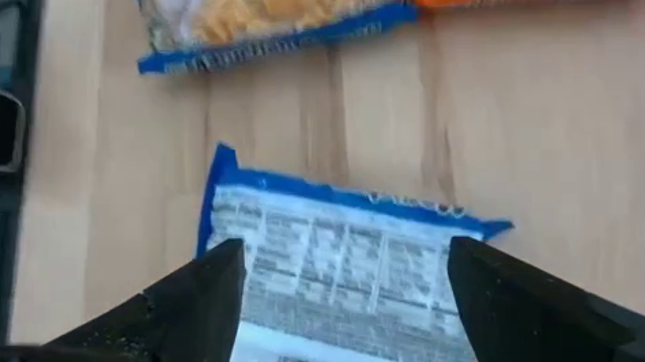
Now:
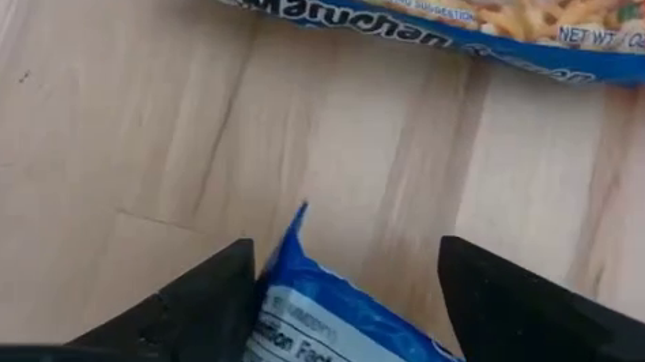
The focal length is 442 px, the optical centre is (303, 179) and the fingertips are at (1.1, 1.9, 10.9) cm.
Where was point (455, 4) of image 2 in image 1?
[279, 24]
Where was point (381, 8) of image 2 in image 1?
[246, 43]
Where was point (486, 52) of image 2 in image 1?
[314, 39]
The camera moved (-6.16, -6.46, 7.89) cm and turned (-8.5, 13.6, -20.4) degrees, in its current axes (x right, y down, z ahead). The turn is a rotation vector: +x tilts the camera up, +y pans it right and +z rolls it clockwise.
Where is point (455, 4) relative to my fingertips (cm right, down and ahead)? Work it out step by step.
Match in image 1: (279, 24)
Lens distortion: small
Without the rotation = (279, 24) rotated by (8.5, -13.6, 20.4) degrees = (242, -77)
Shift in x = 242 − 455 = -213 px
Pixels from centre = 242 − 303 = -61 px
Depth = (focal length × move right − pixels from centre × move ahead) / shift = (442 × (-6.16) − (-61) × 7.89) / (-213) = (-2722.72 − (-481.29)) / (-213) = -2241.43 / (-213) = 10.5 cm
Right of the camera = (x − centre x) × depth / focal length = (455 − 303) × 10.5 / 442 = 3.6 cm
Down from the camera = (y − centre y) × depth / focal length = (4 − 179) × 10.5 / 442 = -4.2 cm
From the fingertips = (right, down, depth) − fingertips = (3.6, -4.2, 10.5) − (1.1, 1.9, 10.9) = (2.5, -6.1, -0.4) cm
Would closing now pinch that exact spot? no
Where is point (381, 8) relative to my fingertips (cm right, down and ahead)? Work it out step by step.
Match in image 1: (246, 43)
Lens distortion: small
Without the rotation = (246, 43) rotated by (8.5, -13.6, 20.4) degrees = (200, -73)
Shift in x = 200 − 381 = -181 px
Pixels from centre = 200 − 303 = -103 px
Depth = (focal length × move right − pixels from centre × move ahead) / shift = (442 × (-6.16) − (-103) × 7.89) / (-181) = (-2722.72 − (-812.67)) / (-181) = -1910.05 / (-181) = 10.6 cm
Right of the camera = (x − centre x) × depth / focal length = (381 − 303) × 10.6 / 442 = 1.9 cm
Down from the camera = (y − centre y) × depth / focal length = (8 − 179) × 10.6 / 442 = -4.1 cm
From the fingertips = (right, down, depth) − fingertips = (1.9, -4.1, 10.6) − (1.1, 1.9, 10.9) = (0.8, -6.0, -0.3) cm
Would closing now pinch that exact spot? no
